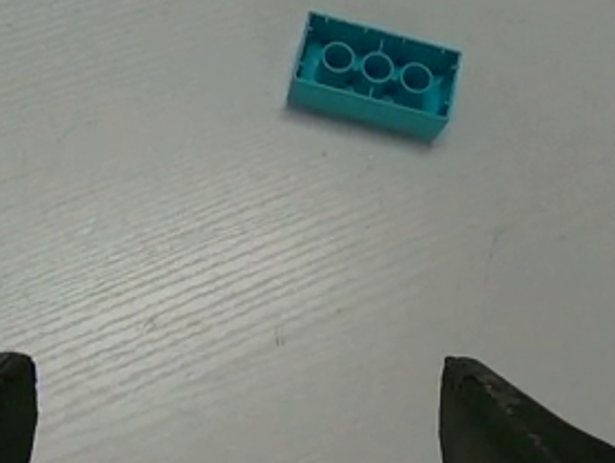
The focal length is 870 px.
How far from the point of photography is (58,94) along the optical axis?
34.8 centimetres

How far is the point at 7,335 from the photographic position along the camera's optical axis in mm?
317

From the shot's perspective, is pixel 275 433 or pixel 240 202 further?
pixel 240 202

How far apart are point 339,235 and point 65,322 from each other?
112 mm

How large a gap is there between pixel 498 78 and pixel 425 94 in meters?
0.05

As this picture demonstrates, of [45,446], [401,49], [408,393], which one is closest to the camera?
[45,446]

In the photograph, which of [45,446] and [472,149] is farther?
[472,149]

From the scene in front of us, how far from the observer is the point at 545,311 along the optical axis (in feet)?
1.15

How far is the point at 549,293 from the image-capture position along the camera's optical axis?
1.162 feet

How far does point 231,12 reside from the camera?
370 millimetres

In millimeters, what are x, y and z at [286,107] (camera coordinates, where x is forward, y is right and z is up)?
(361, -9, 51)

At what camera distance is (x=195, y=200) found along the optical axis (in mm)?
343

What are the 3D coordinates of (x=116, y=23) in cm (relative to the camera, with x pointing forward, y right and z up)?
(36.1, -7.9, 8.6)

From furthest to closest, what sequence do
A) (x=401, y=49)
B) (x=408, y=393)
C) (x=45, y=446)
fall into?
(x=401, y=49)
(x=408, y=393)
(x=45, y=446)

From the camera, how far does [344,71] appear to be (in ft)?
1.13

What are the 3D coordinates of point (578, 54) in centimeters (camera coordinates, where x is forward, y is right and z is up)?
(38.9, 11.8, 7.7)

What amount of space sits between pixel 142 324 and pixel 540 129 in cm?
18.6

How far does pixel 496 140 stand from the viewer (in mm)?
371

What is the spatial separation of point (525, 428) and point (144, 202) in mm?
252

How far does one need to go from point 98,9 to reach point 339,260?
0.473 ft

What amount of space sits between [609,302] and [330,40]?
0.15 m

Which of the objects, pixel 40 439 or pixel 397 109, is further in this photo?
pixel 397 109

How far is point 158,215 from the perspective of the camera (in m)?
0.34
